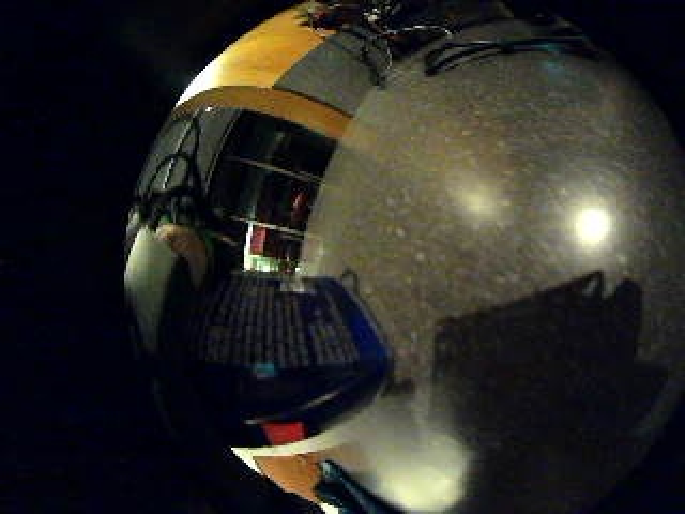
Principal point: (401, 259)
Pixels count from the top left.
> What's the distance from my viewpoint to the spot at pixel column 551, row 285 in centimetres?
3.5
